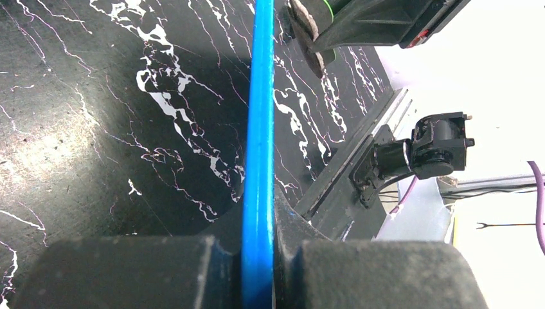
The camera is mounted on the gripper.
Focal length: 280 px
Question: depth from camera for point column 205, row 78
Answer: 29.7 cm

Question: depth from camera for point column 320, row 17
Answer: 18.3 cm

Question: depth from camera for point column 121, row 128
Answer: 23.0 cm

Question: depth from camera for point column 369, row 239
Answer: 45.1 cm

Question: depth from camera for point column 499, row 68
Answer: 57.1 cm

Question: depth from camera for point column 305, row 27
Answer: 20.0 cm

